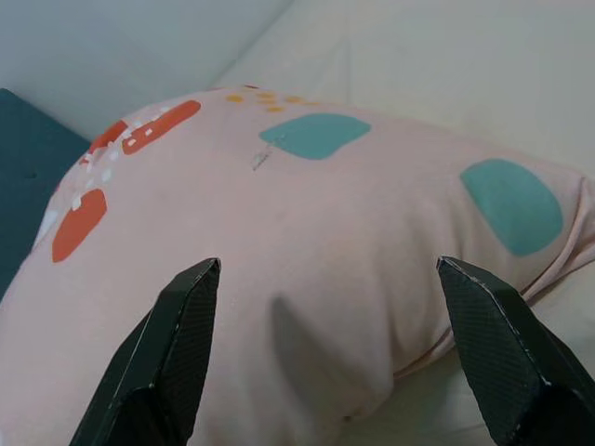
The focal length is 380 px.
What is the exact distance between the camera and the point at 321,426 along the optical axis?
144 mm

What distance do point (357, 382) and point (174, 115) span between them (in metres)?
0.217

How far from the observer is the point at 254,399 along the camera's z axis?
13.8cm

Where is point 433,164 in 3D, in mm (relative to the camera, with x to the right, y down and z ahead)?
(65, -26, 181)

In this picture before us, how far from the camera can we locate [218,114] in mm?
253

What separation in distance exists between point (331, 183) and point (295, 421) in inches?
3.93

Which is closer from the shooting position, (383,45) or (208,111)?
(208,111)

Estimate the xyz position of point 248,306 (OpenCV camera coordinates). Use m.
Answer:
(-0.020, 0.034, 0.146)

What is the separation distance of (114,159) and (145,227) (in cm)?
10.4

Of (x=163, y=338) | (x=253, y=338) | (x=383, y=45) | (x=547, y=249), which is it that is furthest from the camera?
(x=383, y=45)

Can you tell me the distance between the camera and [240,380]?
0.450ft

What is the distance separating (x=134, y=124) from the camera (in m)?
0.296

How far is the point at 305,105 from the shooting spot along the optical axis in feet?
0.833

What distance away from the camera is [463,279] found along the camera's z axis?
0.099m

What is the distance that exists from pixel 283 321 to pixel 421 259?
0.193ft

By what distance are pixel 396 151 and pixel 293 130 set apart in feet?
0.207

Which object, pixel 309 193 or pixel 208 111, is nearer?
pixel 309 193

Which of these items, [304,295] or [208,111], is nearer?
[304,295]

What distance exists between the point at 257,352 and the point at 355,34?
540mm

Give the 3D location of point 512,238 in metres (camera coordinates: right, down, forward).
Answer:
(0.096, 0.009, 0.170)

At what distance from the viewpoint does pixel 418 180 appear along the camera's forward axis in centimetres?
17.4

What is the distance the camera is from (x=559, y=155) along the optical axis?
19.8cm

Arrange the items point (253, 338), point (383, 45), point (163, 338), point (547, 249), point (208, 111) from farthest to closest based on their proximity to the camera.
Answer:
point (383, 45) → point (208, 111) → point (547, 249) → point (253, 338) → point (163, 338)
